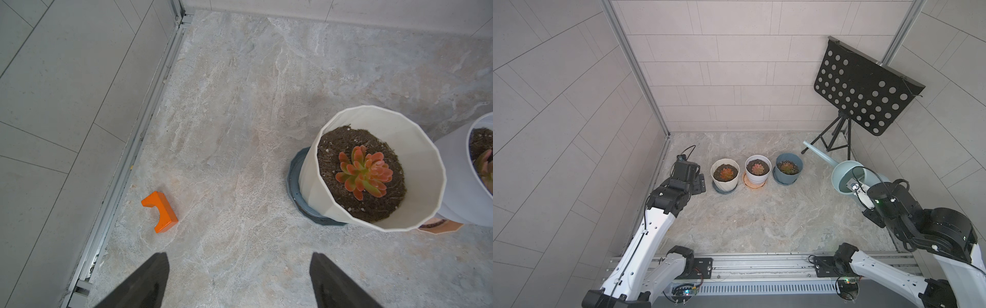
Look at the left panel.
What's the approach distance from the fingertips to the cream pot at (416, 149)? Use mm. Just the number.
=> 129
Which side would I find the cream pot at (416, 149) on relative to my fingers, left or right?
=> right
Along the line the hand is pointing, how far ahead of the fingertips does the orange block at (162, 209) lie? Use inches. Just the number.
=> 6.3
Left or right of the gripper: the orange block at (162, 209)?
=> left
